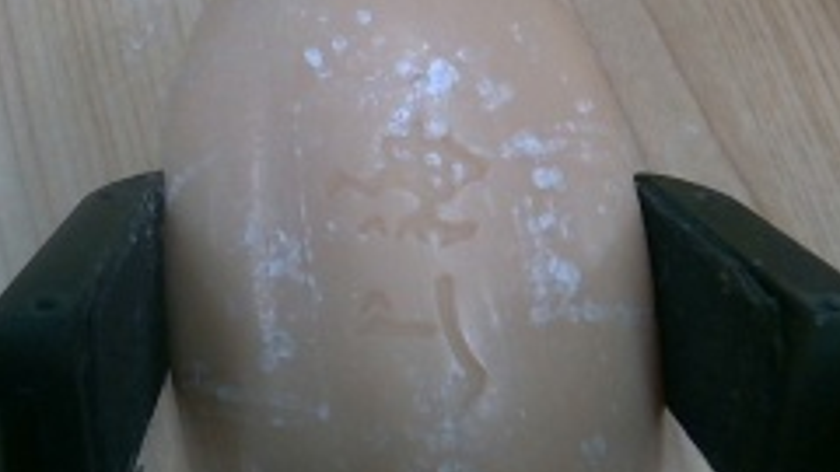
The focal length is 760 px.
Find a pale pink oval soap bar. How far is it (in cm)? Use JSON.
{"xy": [411, 295], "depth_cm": 7.5}
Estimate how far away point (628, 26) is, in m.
0.116
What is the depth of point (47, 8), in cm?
11.4
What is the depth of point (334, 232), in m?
0.077
